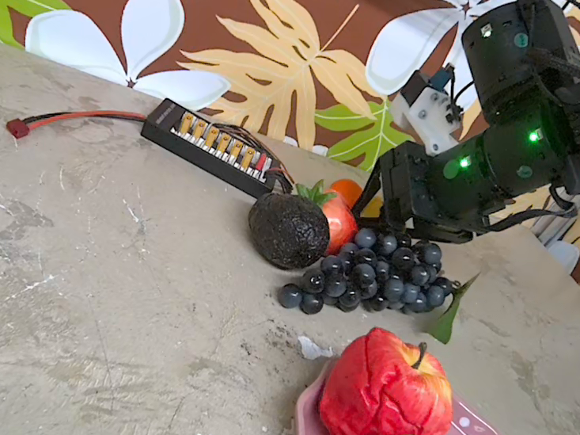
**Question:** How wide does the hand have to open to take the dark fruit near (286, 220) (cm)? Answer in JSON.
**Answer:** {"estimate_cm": 6.6}

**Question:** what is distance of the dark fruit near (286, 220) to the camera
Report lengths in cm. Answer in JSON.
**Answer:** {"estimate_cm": 42.6}

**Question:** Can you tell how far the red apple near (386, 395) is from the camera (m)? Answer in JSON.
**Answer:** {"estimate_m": 0.293}

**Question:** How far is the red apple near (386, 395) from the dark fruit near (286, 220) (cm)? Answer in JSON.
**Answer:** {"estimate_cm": 17.1}

